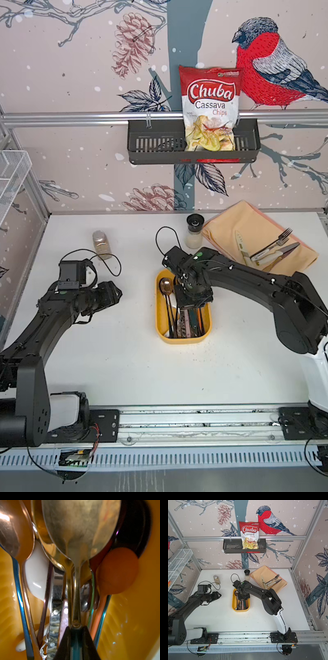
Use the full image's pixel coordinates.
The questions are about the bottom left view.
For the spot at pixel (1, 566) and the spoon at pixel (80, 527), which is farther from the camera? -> The spot at pixel (1, 566).
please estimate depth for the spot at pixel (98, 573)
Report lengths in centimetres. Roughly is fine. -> 10 centimetres.
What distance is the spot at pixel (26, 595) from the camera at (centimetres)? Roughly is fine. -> 10 centimetres.
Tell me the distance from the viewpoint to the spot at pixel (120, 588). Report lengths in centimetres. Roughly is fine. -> 9 centimetres.
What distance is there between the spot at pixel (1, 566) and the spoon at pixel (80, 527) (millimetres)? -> 97 millimetres.
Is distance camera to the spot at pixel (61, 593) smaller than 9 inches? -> Yes.
